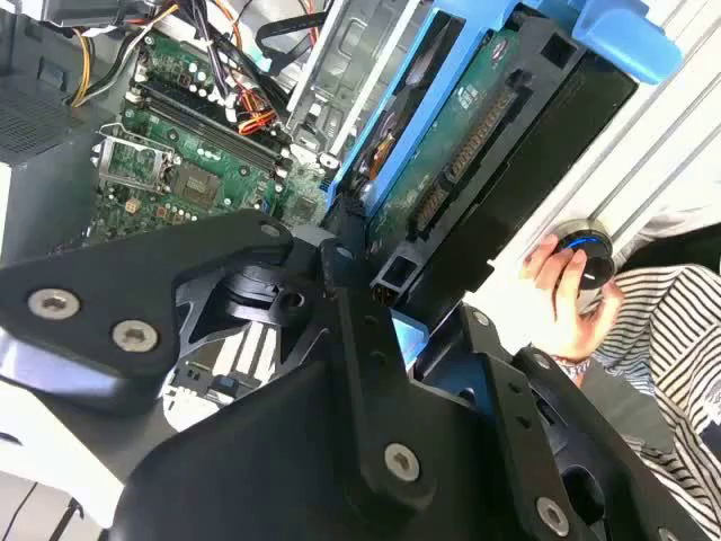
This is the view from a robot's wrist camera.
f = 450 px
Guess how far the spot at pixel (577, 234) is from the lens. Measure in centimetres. 47.6 cm.
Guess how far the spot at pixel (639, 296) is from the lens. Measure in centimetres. 72.5 cm.
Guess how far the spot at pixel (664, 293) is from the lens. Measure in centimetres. 70.0 cm.
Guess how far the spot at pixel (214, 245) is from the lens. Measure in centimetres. 9.4 cm.
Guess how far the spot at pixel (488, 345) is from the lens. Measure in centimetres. 11.2 cm.
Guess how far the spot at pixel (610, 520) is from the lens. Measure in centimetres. 8.3 cm.
